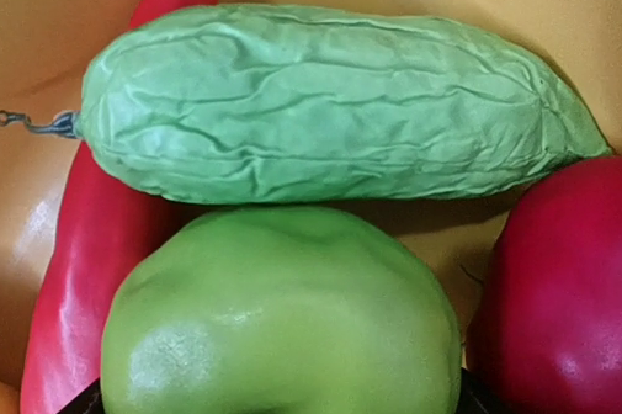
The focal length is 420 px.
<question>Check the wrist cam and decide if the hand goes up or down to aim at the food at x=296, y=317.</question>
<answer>up</answer>
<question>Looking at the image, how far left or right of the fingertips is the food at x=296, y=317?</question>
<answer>right: 1mm</answer>
